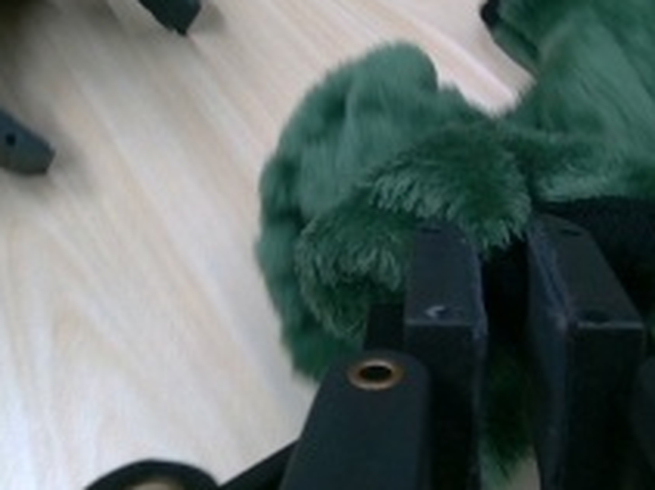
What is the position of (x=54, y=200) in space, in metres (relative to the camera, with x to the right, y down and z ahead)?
(-0.087, -0.015, 0.233)

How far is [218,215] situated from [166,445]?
0.072 meters

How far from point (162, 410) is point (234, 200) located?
0.069 meters

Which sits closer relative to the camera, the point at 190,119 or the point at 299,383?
the point at 299,383

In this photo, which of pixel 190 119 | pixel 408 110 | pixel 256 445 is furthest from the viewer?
pixel 190 119

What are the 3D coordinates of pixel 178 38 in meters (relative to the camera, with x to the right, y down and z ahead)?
(-0.057, -0.081, 0.273)

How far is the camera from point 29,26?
293mm

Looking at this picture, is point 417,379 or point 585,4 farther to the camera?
point 585,4

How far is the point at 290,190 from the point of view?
0.163m

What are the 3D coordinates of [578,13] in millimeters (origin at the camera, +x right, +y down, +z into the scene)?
(75, -69, 189)

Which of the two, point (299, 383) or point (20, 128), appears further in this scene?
point (20, 128)

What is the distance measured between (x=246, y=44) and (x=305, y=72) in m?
0.031

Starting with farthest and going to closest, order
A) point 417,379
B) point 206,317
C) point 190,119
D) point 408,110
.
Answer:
point 190,119 > point 206,317 > point 408,110 > point 417,379

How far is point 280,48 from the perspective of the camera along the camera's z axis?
26.0cm

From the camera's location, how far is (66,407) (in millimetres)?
189

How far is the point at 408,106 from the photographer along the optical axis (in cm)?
15.0

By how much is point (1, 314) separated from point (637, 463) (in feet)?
0.620

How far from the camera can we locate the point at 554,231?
3.63 inches

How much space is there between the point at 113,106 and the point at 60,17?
68mm

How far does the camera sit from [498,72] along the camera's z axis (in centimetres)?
23.4

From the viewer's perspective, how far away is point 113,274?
8.32 inches

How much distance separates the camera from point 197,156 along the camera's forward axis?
0.234 m
